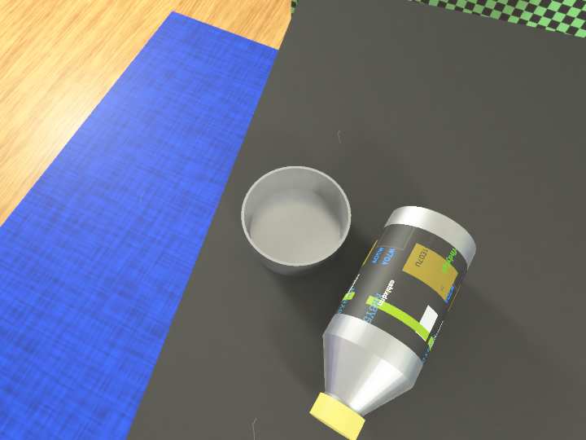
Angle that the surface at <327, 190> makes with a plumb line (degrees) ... 5°
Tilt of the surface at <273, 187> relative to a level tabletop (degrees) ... 85°
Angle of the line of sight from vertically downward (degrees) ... 24°
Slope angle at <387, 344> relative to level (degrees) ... 6°
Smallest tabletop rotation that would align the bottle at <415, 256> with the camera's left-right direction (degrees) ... 59°
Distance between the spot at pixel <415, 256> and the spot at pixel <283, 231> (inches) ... 4 inches
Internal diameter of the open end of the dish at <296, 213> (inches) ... 3 inches
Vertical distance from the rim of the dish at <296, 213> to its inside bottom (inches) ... 1 inch
